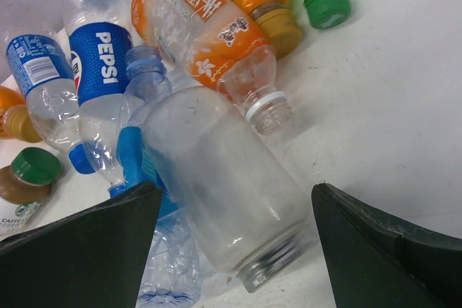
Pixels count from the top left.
### After turning the picture upside down, would the blue-labelled bottle located at (x=96, y=18) end up nearer the bottom edge than the green cap located at (x=36, y=166)?
A) no
B) yes
B)

### To approach the green cap located at (x=36, y=166) from its side facing away from the gripper, should you come in from the right or left, in the camera's view?
A) left
B) right
A)

### Placing a thin print of this photo face down on a lightbox and looking down through the paper, which side would the green cap located at (x=36, y=166) appear on: right or left?
A) left
B) right
B)

